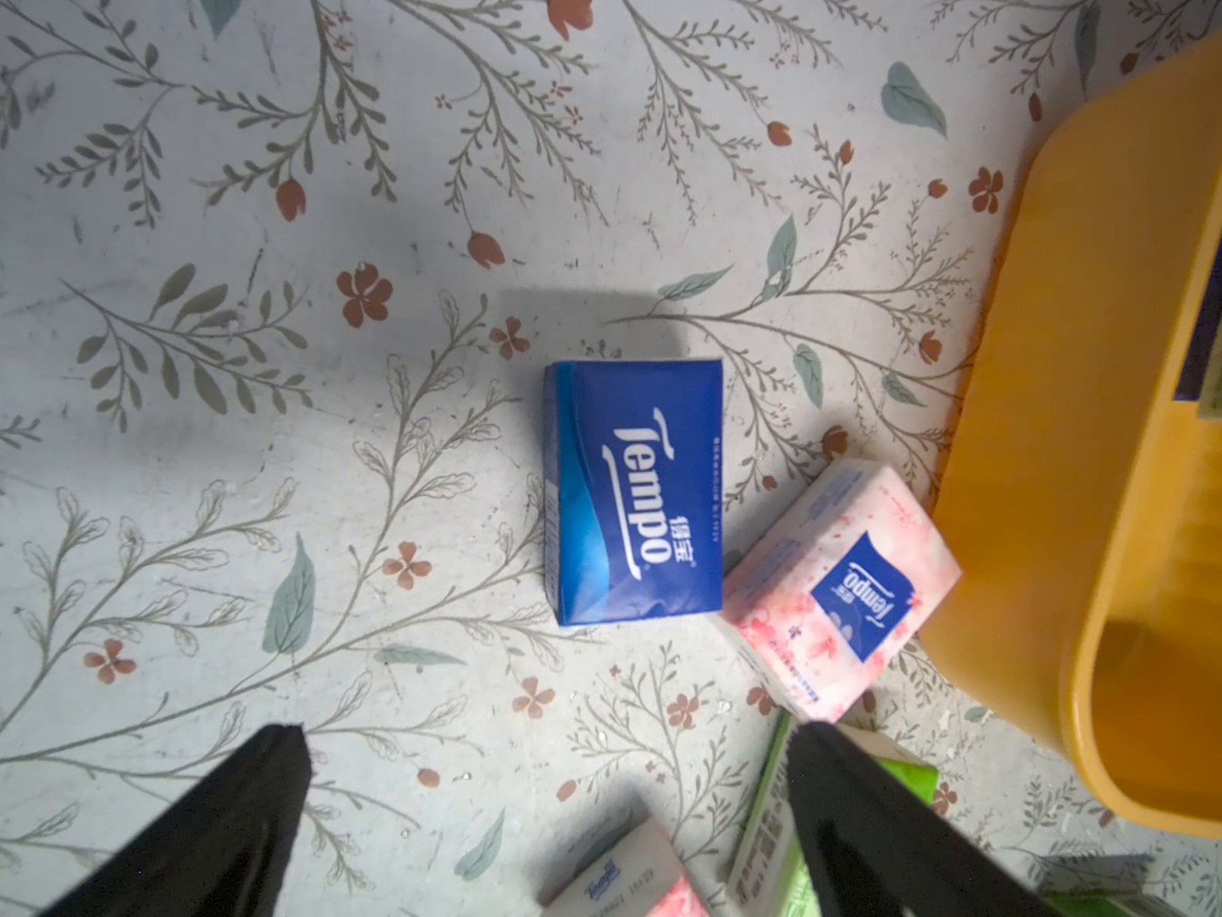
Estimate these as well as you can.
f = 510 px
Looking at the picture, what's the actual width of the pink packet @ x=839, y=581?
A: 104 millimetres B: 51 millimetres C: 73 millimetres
C: 73 millimetres

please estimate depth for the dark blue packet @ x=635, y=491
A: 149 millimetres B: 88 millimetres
A: 149 millimetres

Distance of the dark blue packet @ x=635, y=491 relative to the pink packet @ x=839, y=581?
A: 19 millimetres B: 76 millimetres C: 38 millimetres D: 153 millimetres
B: 76 millimetres

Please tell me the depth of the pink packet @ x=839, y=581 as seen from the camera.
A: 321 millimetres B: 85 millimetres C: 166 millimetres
C: 166 millimetres

